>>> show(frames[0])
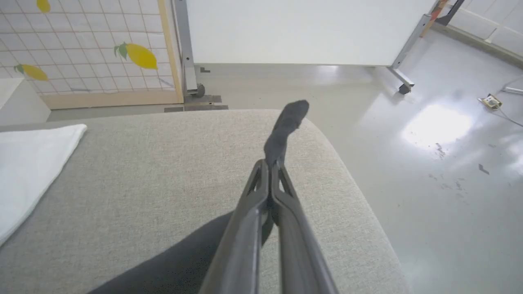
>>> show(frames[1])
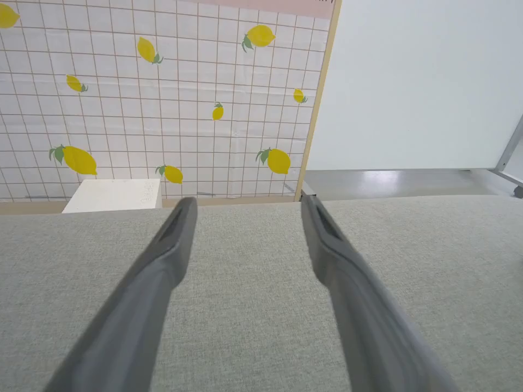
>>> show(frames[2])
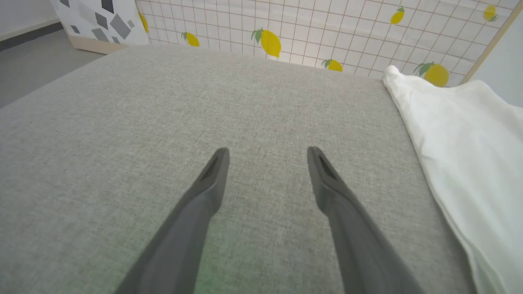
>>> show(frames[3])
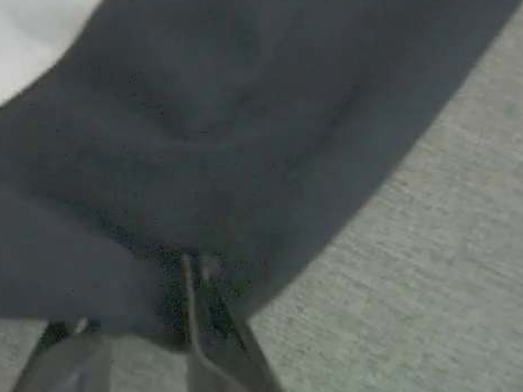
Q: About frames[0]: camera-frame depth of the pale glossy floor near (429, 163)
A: 86.9 cm
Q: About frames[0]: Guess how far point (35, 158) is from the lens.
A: 22.3 cm
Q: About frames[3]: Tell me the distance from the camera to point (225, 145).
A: 10.1 cm
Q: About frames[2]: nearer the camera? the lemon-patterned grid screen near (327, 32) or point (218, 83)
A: point (218, 83)
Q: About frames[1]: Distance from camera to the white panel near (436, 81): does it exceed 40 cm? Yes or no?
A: yes
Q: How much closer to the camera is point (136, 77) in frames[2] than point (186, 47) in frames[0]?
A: 59.1 cm
